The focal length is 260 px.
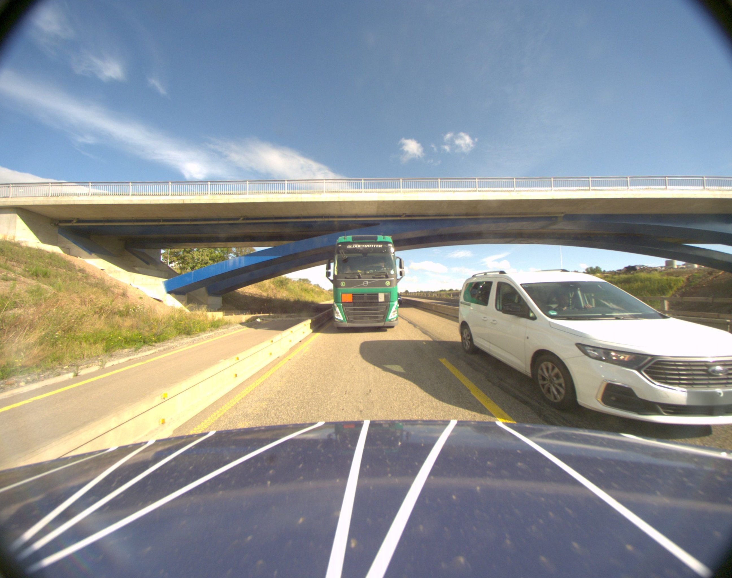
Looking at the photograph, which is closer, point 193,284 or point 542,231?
point 193,284

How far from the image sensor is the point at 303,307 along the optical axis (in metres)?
29.1

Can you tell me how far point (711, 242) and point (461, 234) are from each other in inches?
764

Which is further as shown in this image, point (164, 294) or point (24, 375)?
point (164, 294)

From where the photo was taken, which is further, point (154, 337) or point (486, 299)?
point (154, 337)

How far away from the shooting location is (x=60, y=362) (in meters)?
5.80

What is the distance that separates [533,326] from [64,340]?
1111 cm

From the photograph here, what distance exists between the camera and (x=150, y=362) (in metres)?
6.61

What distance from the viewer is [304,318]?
1504 cm

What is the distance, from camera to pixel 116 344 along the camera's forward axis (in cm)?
700

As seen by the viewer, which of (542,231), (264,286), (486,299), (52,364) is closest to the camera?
(486,299)

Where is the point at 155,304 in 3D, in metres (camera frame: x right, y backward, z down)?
(-14.15, -17.19, 0.87)

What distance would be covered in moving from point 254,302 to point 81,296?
20.8m

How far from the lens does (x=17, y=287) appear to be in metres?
9.19

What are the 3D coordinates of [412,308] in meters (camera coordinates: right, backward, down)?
(3.78, -21.46, 1.39)

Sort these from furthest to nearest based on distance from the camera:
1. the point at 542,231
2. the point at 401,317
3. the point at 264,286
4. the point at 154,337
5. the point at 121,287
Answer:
the point at 264,286
the point at 542,231
the point at 121,287
the point at 401,317
the point at 154,337

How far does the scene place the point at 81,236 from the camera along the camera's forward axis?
19.9m

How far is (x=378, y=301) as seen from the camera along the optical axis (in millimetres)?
9759

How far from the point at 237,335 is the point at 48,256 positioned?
15.2m

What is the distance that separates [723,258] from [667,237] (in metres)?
9.54

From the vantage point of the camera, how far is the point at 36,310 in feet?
23.8

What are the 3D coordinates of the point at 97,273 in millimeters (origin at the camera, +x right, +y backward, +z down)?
(-17991, -17092, -1254)

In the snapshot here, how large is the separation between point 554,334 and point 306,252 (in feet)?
57.2
